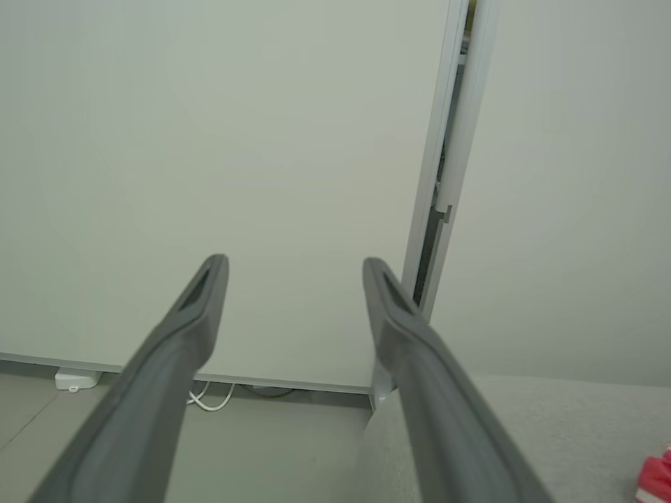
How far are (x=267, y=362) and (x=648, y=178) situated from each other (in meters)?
0.816

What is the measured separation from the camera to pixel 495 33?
552 millimetres

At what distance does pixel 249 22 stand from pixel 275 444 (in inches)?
31.16

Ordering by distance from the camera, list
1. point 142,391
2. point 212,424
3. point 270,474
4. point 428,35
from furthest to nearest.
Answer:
point 212,424 → point 270,474 → point 428,35 → point 142,391

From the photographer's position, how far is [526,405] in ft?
1.270

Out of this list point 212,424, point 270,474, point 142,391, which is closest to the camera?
point 142,391

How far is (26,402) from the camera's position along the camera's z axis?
687 millimetres

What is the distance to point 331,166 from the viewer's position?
0.615 meters

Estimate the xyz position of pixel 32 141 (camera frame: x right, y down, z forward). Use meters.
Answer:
(-0.560, -0.205, 0.561)

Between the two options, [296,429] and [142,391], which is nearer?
[142,391]

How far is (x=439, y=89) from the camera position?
582 millimetres

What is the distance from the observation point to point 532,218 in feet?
2.184

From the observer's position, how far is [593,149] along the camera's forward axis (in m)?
0.625

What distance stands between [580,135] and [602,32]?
159mm

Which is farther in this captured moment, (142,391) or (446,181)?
(446,181)

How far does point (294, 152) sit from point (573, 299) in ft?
2.070

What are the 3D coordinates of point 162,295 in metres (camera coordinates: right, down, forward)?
(-0.362, 0.093, 0.681)

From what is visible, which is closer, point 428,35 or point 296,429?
point 428,35

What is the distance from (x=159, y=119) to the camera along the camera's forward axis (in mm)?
566

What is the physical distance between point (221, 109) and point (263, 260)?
28.7 cm

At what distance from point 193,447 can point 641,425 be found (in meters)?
0.707

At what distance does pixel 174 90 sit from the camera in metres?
0.553

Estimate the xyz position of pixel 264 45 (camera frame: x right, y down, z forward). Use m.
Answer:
(-0.115, -0.336, 0.540)
